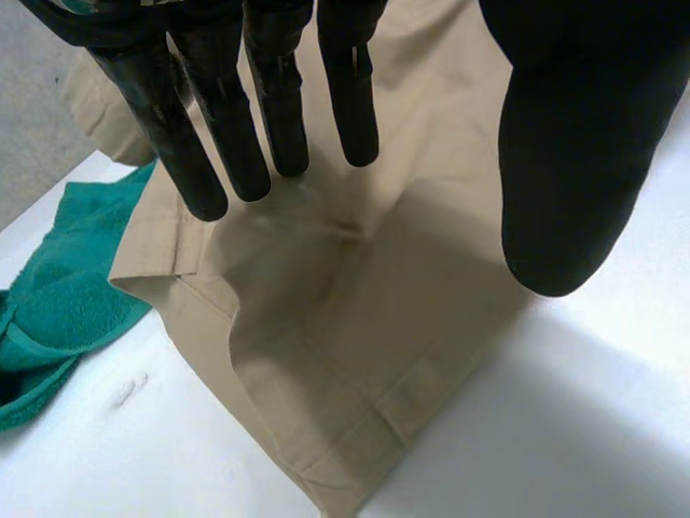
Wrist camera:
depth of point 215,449 182 mm.
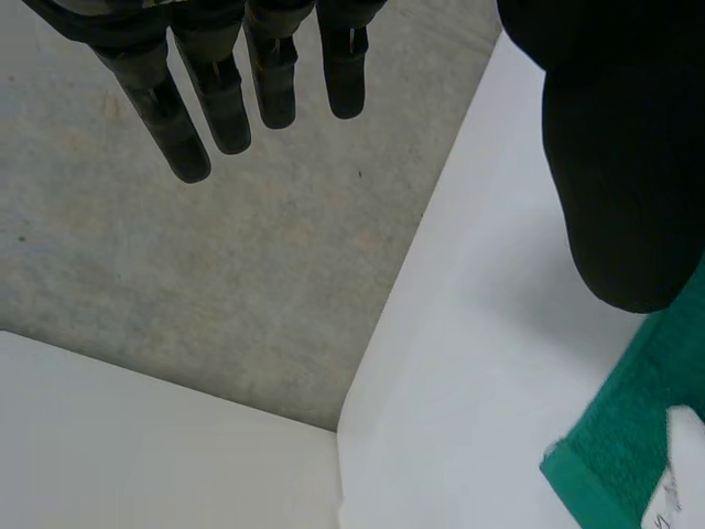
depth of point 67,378 515 mm.
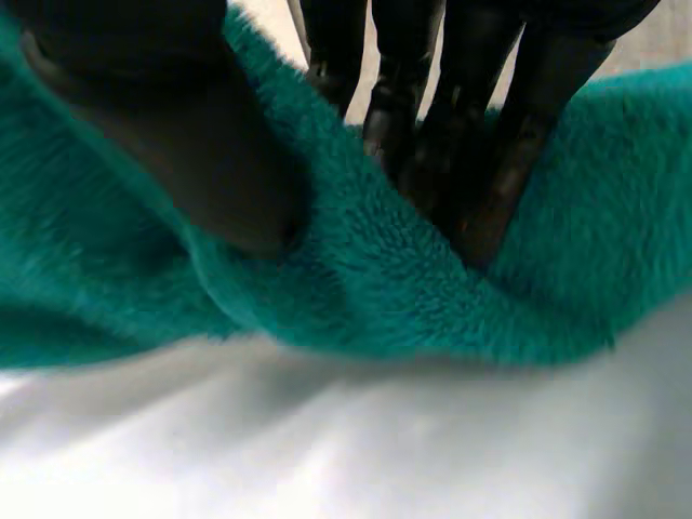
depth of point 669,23 465 mm.
